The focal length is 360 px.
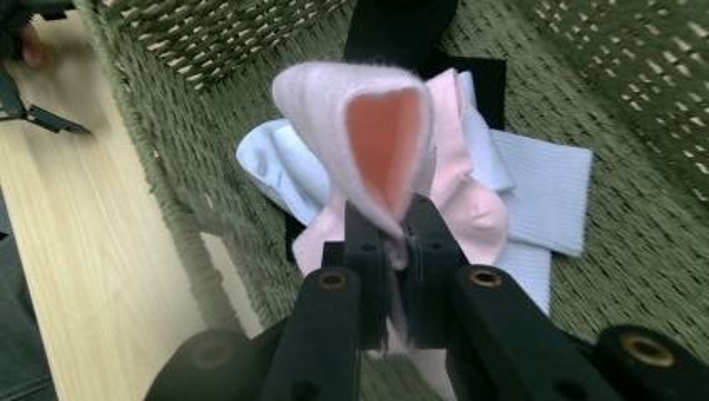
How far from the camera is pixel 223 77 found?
11.68 inches

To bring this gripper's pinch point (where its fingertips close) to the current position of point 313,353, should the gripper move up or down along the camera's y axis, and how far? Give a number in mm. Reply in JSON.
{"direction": "down", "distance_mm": 16}

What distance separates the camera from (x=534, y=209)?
0.220 m

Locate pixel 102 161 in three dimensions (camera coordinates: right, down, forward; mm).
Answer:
(-218, -34, 313)

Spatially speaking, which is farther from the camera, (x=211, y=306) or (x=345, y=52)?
(x=345, y=52)

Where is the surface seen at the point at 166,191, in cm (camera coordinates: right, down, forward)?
(-8.1, -0.4, 15.7)

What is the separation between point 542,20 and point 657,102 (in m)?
0.094

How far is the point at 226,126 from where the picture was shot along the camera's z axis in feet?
0.948

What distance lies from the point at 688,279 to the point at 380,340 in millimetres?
229

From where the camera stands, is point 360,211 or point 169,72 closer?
point 360,211

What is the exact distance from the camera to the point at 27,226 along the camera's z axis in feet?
1.025

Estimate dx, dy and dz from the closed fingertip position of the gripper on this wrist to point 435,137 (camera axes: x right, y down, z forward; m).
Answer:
(0.037, -0.041, 0.090)

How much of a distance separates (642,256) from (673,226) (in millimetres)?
26

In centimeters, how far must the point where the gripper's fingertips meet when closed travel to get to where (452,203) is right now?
10.3

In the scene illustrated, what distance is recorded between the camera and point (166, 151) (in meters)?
0.181

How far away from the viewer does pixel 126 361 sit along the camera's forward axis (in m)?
0.268

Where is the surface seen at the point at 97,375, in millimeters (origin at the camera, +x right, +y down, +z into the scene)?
(-191, 131, 270)

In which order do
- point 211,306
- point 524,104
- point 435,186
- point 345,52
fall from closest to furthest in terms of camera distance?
point 211,306
point 435,186
point 524,104
point 345,52

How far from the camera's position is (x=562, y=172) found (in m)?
0.225

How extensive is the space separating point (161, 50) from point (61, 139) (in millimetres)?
166

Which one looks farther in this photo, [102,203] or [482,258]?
[102,203]

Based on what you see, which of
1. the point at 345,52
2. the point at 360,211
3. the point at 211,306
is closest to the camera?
the point at 360,211

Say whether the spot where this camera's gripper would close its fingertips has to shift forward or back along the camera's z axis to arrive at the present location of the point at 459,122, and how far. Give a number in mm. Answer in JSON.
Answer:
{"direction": "forward", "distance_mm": 86}

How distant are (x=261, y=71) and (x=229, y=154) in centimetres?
7.4

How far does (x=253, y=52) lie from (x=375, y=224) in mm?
247

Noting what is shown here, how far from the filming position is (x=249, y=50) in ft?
0.943

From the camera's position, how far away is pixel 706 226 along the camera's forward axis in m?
0.214
